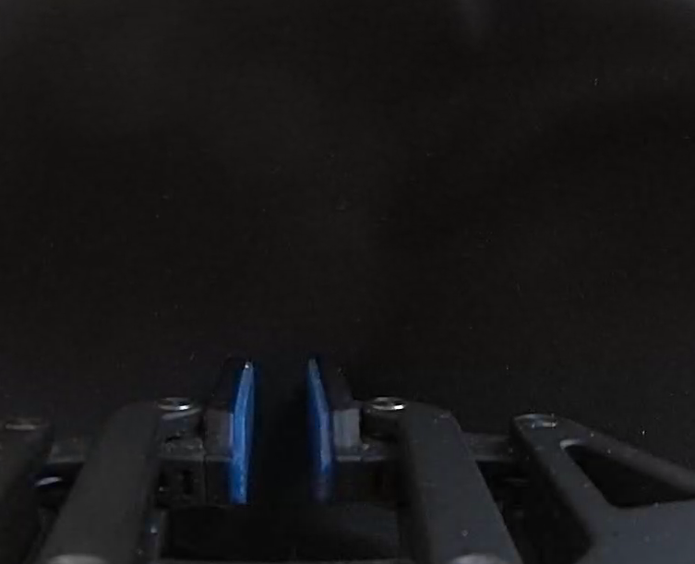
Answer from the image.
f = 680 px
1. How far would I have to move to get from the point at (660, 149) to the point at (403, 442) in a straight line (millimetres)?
96
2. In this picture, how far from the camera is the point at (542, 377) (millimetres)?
131
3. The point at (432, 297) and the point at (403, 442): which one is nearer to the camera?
point at (403, 442)
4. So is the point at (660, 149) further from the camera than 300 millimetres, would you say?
nope
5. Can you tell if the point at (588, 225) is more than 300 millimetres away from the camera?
nope
